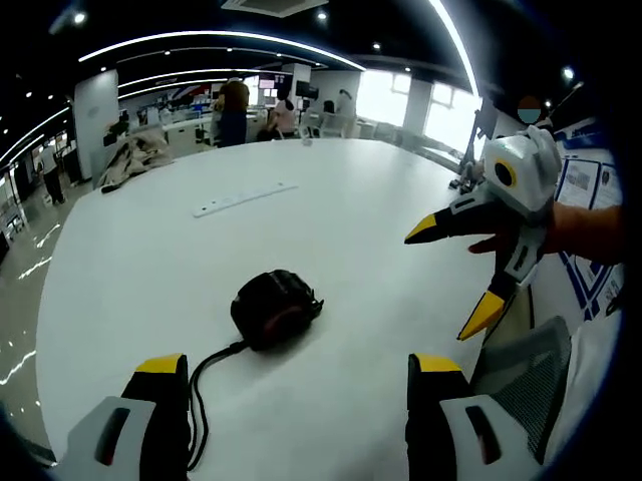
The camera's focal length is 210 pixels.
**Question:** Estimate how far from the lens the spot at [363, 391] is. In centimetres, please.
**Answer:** 19.9 centimetres

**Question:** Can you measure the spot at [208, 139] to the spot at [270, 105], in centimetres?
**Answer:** 124.5 centimetres

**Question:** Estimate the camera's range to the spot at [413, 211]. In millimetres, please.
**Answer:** 570 millimetres

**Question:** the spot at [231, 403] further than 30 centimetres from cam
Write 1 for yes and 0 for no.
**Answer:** 0

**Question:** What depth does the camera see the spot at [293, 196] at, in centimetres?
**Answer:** 53.0 centimetres

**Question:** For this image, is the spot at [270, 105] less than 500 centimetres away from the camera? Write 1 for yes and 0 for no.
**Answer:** 1

